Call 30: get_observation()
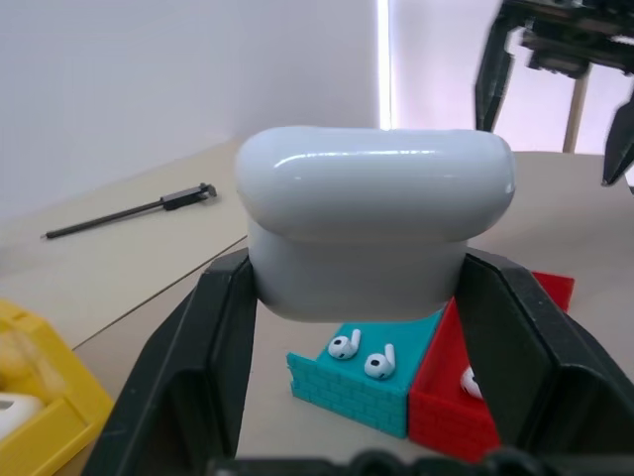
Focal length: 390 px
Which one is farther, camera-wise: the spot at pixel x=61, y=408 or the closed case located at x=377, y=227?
The spot at pixel x=61, y=408.
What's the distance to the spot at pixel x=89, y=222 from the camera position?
519mm.
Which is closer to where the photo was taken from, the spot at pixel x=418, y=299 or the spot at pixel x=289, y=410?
The spot at pixel x=418, y=299.
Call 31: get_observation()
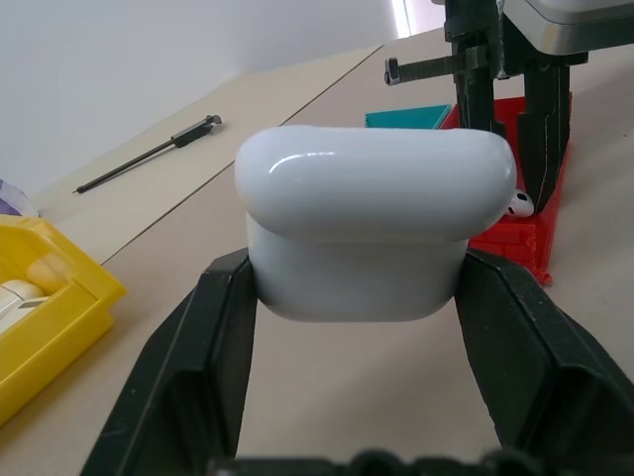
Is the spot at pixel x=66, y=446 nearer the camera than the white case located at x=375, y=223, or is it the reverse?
The white case located at x=375, y=223.
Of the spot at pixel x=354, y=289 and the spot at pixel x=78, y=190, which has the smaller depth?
The spot at pixel x=354, y=289.
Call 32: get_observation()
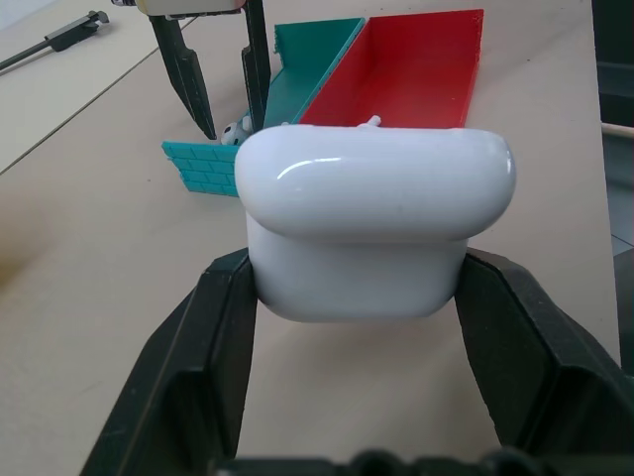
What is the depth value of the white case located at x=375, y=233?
72mm.
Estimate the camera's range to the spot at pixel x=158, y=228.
210mm.
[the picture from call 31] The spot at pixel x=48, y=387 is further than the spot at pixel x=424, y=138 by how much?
147mm.
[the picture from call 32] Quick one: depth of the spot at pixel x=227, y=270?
81mm.
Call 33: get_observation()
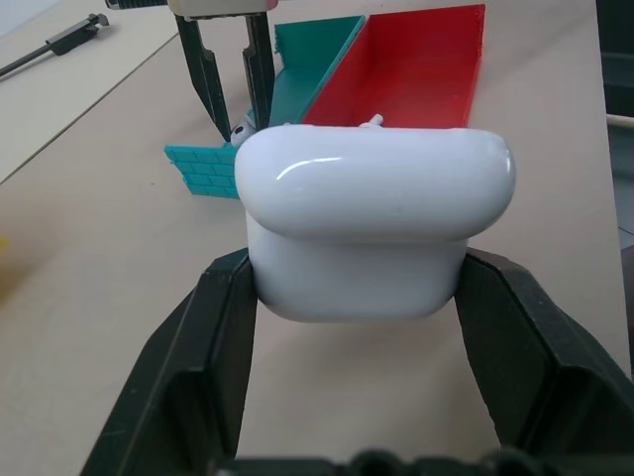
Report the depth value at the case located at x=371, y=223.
71mm.
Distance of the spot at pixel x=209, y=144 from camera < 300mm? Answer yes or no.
Yes.
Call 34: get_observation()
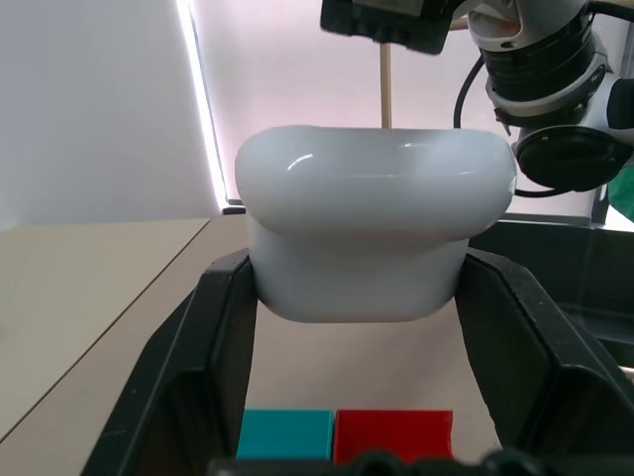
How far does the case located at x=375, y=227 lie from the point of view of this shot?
73mm.
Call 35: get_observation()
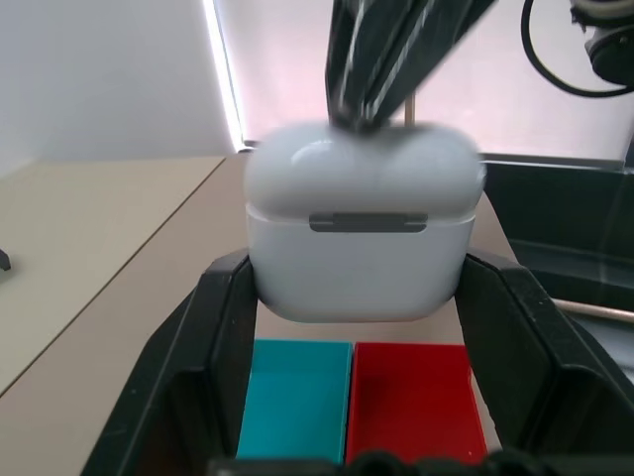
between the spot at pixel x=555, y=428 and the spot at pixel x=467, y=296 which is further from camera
The spot at pixel x=467, y=296.
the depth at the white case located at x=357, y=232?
81mm.
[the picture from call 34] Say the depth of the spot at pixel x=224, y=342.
66mm.
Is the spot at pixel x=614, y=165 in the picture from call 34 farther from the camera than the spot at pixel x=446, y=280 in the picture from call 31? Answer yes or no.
Yes.
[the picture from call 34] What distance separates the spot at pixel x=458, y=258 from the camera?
86mm.
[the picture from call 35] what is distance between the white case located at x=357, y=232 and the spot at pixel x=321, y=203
10mm.
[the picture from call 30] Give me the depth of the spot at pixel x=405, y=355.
252mm.
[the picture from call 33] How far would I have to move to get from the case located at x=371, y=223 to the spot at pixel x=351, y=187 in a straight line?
8mm.
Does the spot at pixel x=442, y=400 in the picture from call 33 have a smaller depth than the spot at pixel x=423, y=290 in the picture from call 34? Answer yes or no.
No.
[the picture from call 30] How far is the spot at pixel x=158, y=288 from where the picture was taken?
368mm.
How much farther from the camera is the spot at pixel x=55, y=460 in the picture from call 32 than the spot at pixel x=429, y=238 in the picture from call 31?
62mm.
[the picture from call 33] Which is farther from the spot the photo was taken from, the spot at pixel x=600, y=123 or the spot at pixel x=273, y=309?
The spot at pixel x=600, y=123.
